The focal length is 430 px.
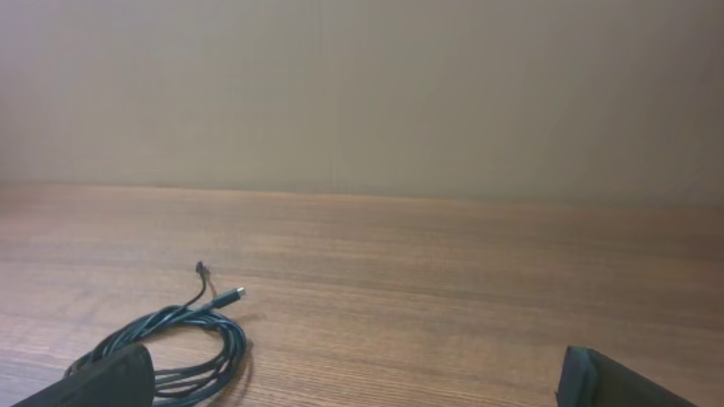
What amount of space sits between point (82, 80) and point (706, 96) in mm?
882

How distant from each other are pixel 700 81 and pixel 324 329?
0.512 metres

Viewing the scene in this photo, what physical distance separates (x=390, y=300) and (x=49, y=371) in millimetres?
299

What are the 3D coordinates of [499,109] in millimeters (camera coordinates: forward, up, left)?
(565, 123, -180)

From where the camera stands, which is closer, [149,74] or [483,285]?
[483,285]

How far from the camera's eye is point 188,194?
702 mm

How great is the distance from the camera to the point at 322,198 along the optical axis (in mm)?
650

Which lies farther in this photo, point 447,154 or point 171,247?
point 447,154

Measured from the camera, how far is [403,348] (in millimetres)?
356

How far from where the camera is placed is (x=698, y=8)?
0.470 meters

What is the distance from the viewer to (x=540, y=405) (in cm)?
29.6

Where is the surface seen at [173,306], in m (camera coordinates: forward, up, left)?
(0.400, -0.097, 0.177)

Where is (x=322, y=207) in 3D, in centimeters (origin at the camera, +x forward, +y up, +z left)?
(61.9, -0.6, 5.6)

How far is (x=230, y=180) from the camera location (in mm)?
713

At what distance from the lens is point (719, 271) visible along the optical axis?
0.421m

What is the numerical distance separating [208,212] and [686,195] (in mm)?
651

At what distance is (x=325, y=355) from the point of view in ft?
1.155

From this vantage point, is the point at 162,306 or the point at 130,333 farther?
the point at 162,306

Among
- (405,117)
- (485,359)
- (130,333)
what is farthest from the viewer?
(405,117)

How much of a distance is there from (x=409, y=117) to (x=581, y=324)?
344 millimetres

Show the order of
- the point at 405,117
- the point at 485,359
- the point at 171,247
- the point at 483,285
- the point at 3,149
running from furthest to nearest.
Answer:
1. the point at 3,149
2. the point at 405,117
3. the point at 171,247
4. the point at 483,285
5. the point at 485,359

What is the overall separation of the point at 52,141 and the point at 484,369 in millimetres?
815

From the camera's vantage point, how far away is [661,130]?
52.9 centimetres
